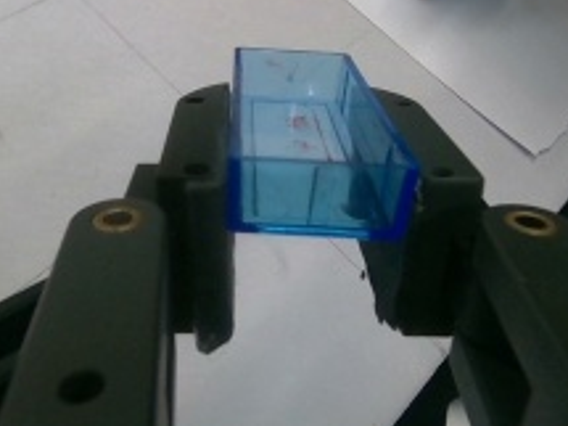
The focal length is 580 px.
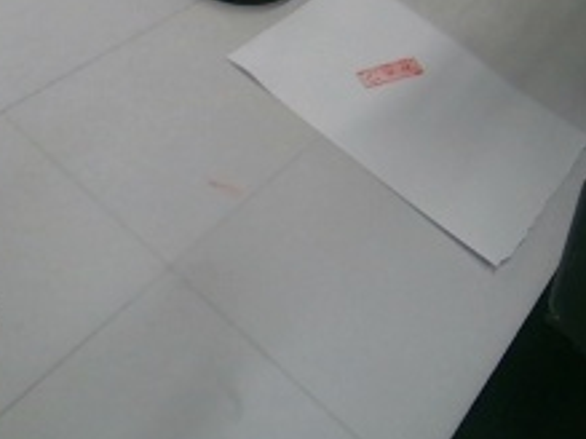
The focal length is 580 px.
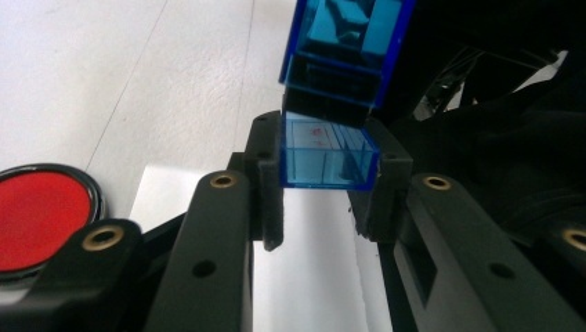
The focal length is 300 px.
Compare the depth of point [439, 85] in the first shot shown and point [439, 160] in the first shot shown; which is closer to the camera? point [439, 160] in the first shot shown
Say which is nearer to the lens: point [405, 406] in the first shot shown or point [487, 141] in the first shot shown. point [405, 406] in the first shot shown
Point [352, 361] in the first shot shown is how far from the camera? 186 mm
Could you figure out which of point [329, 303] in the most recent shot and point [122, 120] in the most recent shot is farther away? point [122, 120] in the most recent shot
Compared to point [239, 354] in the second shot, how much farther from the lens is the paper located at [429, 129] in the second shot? 84 mm
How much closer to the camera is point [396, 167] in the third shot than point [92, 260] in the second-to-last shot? 106 mm
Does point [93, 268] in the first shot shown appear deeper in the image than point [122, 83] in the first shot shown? nope
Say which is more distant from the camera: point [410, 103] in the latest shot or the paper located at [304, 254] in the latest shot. point [410, 103] in the latest shot
